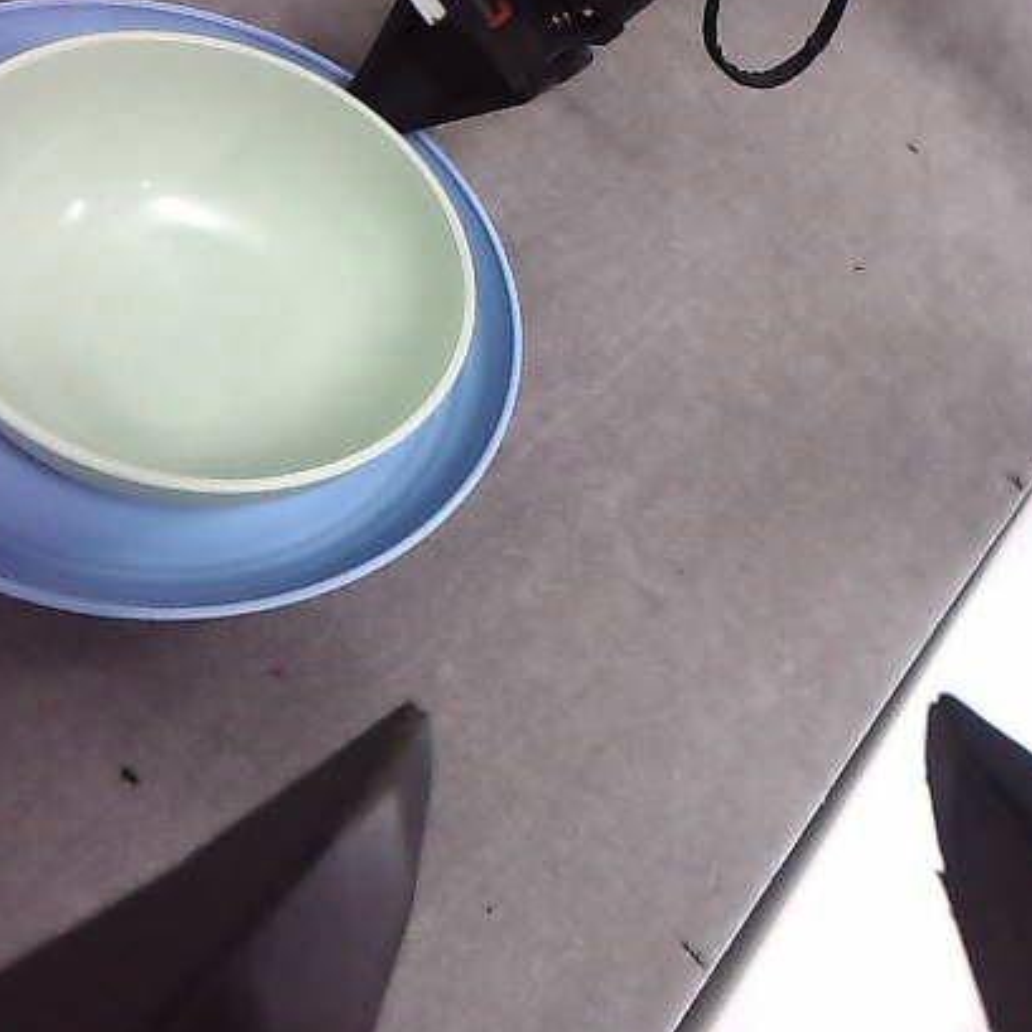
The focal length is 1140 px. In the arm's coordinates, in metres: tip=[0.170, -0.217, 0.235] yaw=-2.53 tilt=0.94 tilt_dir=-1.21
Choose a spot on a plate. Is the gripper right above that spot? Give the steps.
Plate: at (362, 533)
Going straight down, the gripper lands at: (421, 980)
Error right in the image ≈ -0.034 m
Error up in the image ≈ 0.103 m
Image right, in the arm's axes = (cos(yaw), sin(yaw)) = (cos(-2.53), sin(-2.53)) = (-0.819, -0.574)
Image up, in the arm's axes = (-sin(yaw), cos(yaw)) = (0.574, -0.819)
Move = error right × image right + error up × image up = -0.034 × (-0.819, -0.574) + 0.103 × (0.574, -0.819) = (0.087, -0.065) m
Target = tip + move = (0.170, -0.217) + (0.087, -0.065) = (0.257, -0.282) m
Length of the move = √(0.087² + (-0.065)²) = 0.109 m
Lined up (within 0.02 m)? 0.109 ≥ 0.02, so no
